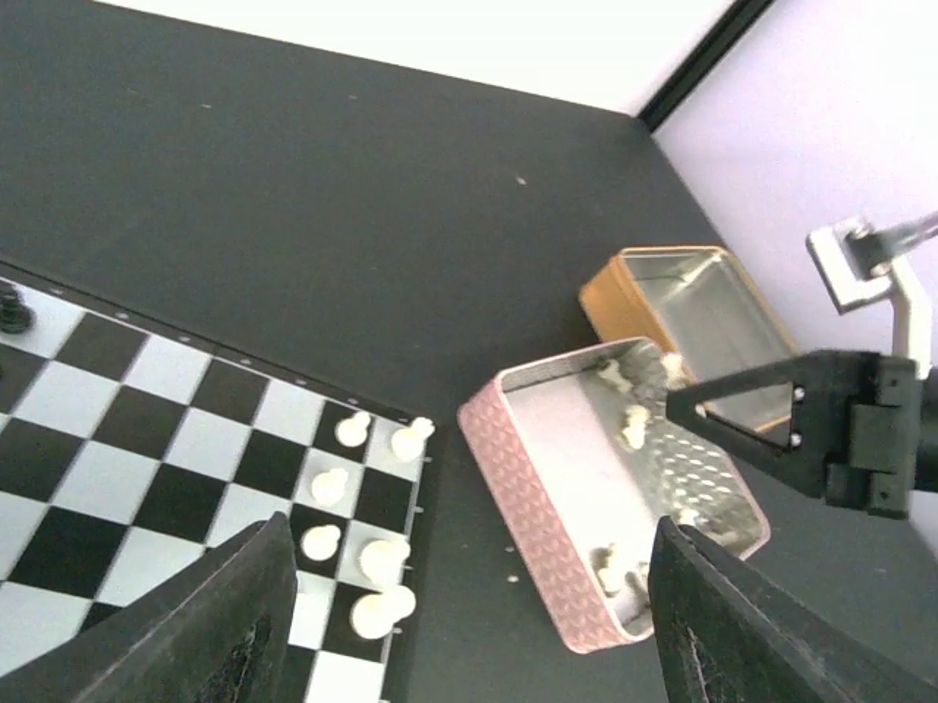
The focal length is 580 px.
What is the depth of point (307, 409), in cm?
31.9
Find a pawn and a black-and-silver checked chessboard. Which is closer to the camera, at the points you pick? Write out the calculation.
Pawn: pixel (353, 428), depth ~ 31.5 cm
Black-and-silver checked chessboard: pixel (151, 440), depth ~ 27.2 cm
Depths: 27.2 < 31.5
Closer: black-and-silver checked chessboard
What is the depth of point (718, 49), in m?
0.75
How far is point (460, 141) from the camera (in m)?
0.56
